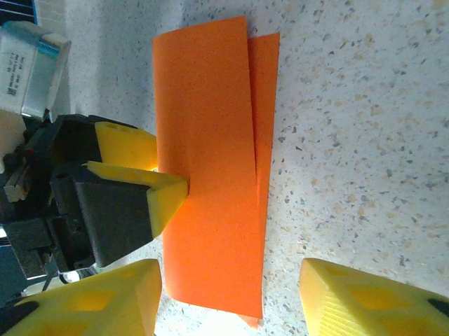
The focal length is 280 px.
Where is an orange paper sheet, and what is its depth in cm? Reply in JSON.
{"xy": [214, 237], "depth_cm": 18.7}
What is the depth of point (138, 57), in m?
0.27
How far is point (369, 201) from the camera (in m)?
0.12
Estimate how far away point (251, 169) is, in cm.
16.7
